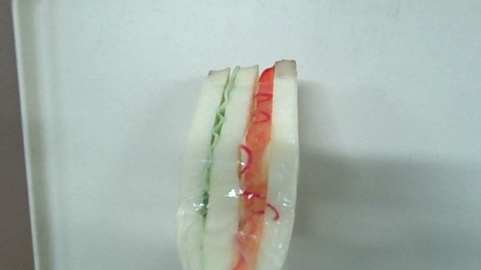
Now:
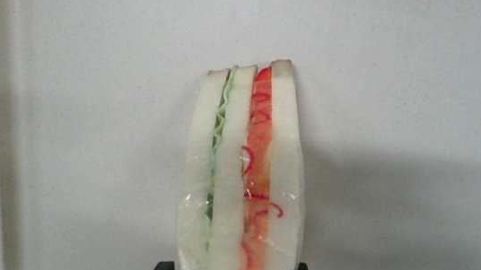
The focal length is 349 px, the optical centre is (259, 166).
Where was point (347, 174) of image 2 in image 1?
[338, 159]
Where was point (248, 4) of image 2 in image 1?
[244, 16]
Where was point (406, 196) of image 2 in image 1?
[391, 175]
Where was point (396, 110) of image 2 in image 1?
[376, 101]
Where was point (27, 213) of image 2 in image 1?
[57, 212]
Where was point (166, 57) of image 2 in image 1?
[175, 66]
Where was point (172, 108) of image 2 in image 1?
[183, 111]
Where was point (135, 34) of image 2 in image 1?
[147, 48]
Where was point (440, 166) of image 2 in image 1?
[418, 146]
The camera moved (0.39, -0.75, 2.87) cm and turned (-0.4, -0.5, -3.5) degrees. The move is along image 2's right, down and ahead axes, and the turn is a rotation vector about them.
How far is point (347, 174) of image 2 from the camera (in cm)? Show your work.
Match in image 1: (338, 159)
Lens distortion: small
Without the rotation = (338, 159) rotated by (0.4, 0.5, 3.5) degrees = (342, 161)
Parallax in y = 161 − 174 = -13 px
Pixels from centre = 161 − 166 = -5 px
Depth = (focal length × move down − pixels from centre × move ahead) ÷ parallax = (349 × (-0.75) − (-5) × 2.87) ÷ (-13) = (-261.75 − (-14.35)) ÷ (-13) = -247.4 ÷ (-13) = 19.0 cm
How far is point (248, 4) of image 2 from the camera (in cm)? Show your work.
Match in image 1: (244, 16)
Lens distortion: small
Without the rotation = (244, 16) rotated by (0.4, 0.5, 3.5) degrees = (256, 13)
Parallax in y = 13 − 4 = 9 px, too small to triangulate
Depth by eye ≈ 18.2 cm
